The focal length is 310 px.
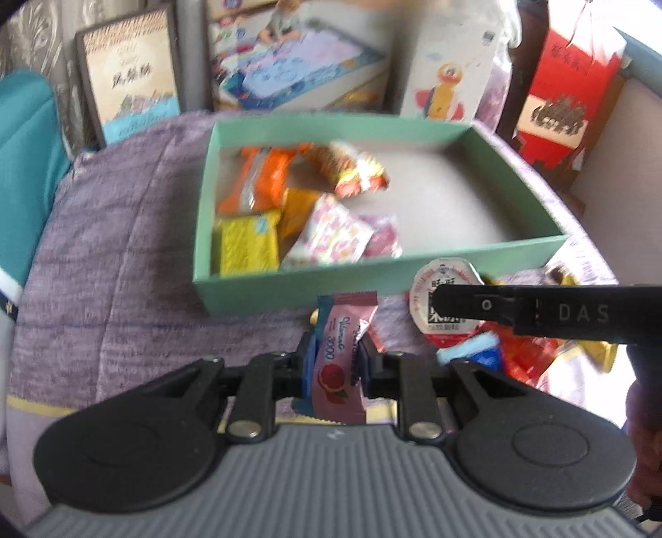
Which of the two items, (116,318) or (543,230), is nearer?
(116,318)

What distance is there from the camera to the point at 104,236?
28.4 centimetres

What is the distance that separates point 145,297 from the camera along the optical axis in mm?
245

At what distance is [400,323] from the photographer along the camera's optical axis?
0.260 metres

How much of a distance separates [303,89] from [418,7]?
0.246 metres

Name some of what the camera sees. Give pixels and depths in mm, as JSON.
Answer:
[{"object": "purple cloth", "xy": [124, 248], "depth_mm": 275}, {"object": "pink sachet", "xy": [337, 352], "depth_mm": 130}, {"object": "green box", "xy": [290, 286], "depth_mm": 225}, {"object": "red carton", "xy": [567, 91], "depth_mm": 662}]

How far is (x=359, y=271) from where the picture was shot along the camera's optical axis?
230 mm

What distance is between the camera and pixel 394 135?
0.407m

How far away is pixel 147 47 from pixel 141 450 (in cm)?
54.5

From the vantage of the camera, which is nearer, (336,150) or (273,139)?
(336,150)

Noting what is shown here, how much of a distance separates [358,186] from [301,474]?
0.991 feet

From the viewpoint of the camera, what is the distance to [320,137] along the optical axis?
38.6 centimetres

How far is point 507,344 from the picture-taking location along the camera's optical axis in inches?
8.70

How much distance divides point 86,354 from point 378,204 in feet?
1.130

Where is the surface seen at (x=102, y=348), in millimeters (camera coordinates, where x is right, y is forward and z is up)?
(-204, 208, -74)

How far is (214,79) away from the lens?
0.418 meters

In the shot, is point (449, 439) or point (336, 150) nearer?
point (449, 439)

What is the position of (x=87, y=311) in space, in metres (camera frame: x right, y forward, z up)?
(-0.240, 0.227, -0.045)
